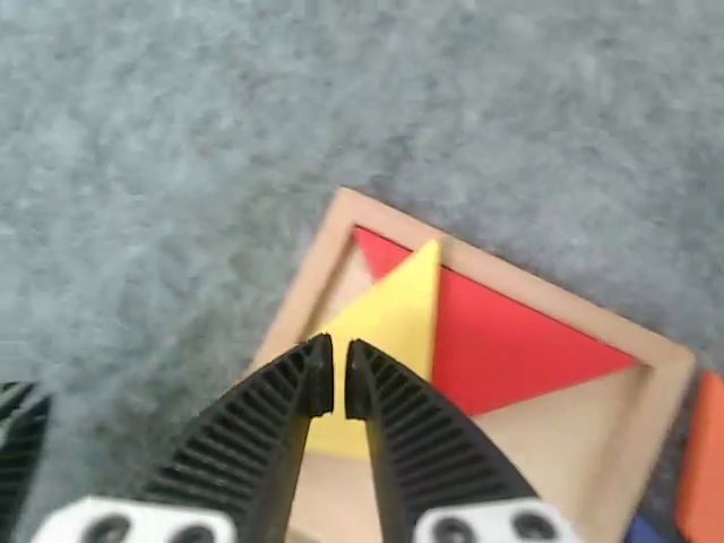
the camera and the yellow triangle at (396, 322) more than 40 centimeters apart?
No
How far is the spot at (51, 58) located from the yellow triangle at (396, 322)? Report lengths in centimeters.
17.6 centimeters
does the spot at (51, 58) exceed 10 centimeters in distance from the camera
Yes
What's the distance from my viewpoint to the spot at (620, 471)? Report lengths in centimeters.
15.6 centimeters
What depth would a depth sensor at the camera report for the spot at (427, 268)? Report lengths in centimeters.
16.7 centimeters
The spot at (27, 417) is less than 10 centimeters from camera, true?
No
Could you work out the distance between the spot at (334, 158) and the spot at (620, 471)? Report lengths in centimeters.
14.1 centimeters
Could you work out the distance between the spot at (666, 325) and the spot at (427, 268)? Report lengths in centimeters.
8.2 centimeters
